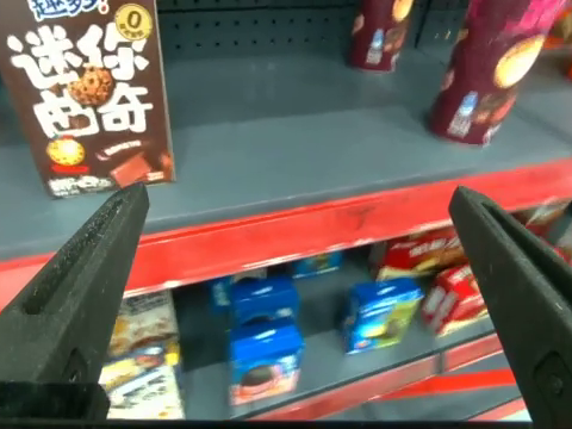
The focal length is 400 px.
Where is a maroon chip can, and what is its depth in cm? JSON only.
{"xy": [489, 82], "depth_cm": 34.2}
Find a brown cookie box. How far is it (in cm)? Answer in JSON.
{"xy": [91, 88], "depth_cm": 24.1}
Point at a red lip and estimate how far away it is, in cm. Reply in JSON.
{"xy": [280, 227], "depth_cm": 30.0}
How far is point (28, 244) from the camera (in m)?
0.255
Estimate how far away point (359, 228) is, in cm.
32.7
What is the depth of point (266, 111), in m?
0.409
